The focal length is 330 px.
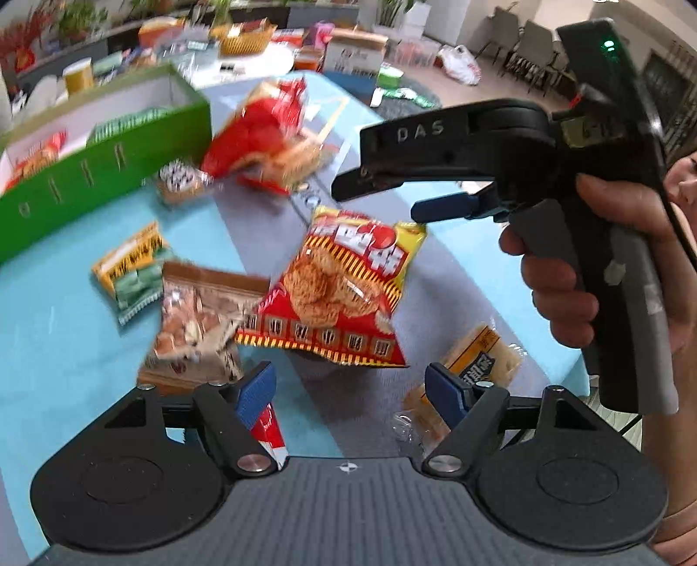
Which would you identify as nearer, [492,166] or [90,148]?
[492,166]

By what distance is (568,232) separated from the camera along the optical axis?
11.7 centimetres

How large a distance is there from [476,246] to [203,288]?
234mm

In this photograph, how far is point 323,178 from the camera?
0.30m

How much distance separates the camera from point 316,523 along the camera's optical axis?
44mm

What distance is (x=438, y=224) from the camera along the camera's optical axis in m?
0.29

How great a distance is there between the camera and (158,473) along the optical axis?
5.1 cm

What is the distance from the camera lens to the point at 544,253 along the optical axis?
0.13 metres

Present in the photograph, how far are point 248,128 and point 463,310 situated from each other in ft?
0.76

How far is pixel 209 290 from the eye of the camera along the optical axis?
0.637ft

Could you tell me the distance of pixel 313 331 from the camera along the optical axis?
164 millimetres

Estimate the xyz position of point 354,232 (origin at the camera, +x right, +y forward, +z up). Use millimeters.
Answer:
(4, 207, 38)

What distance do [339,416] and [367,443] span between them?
23 mm

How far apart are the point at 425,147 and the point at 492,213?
10.9 cm

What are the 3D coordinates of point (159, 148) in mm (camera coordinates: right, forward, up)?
(-173, 242, 131)

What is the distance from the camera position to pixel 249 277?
0.659ft

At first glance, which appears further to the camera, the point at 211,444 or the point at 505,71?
the point at 505,71

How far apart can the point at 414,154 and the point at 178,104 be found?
389mm

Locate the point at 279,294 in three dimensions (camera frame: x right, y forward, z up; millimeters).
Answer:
(-36, 171, -1)

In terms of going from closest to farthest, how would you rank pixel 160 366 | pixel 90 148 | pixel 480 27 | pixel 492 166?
pixel 492 166, pixel 160 366, pixel 90 148, pixel 480 27

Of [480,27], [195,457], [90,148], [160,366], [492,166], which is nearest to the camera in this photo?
[195,457]

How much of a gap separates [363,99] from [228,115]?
0.50 m

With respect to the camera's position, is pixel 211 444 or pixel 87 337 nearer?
pixel 211 444
